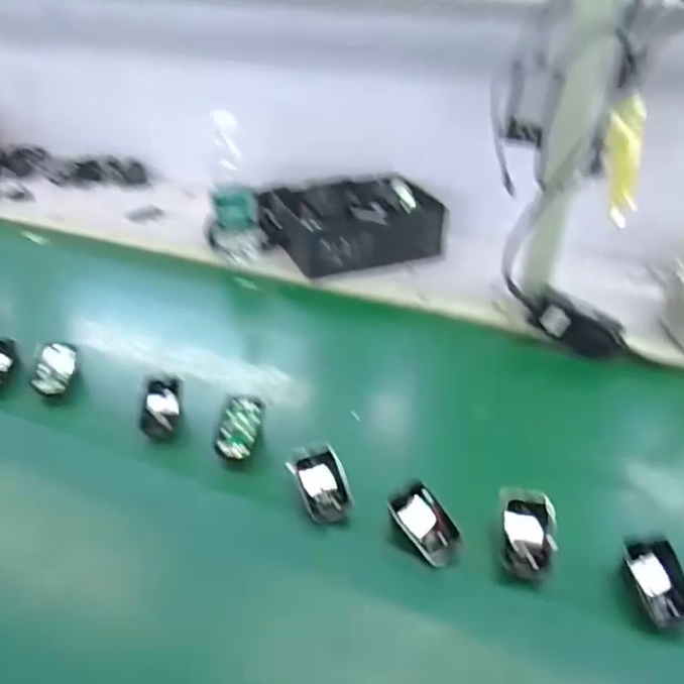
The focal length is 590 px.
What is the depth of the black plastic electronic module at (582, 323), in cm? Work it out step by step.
Edge pixels: (533, 305), (623, 350)
True size ≈ 12.9 cm
Size in the image = √((623 - 533)² + (350 - 305)²) = 101 px
Distance = focal length × true size / size in the image = 590 × 12.9 / 101 = 75.4 cm
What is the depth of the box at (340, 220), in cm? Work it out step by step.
Edge pixels: (266, 234), (446, 209)
True size ≈ 30.9 cm
Size in the image = √((446 - 266)² + (234 - 209)²) = 182 px
Distance = focal length × true size / size in the image = 590 × 30.9 / 182 = 100.2 cm
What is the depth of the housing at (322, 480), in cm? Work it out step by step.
Edge pixels: (304, 450), (338, 523)
True size ≈ 7.9 cm
Size in the image = √((338 - 304)² + (523 - 450)²) = 81 px
Distance = focal length × true size / size in the image = 590 × 7.9 / 81 = 57.5 cm
